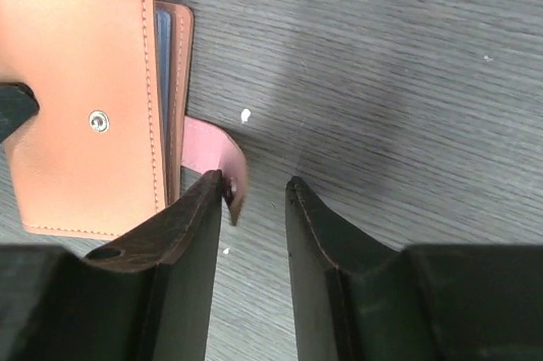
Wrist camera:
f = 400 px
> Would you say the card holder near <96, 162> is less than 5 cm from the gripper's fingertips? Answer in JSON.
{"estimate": false}
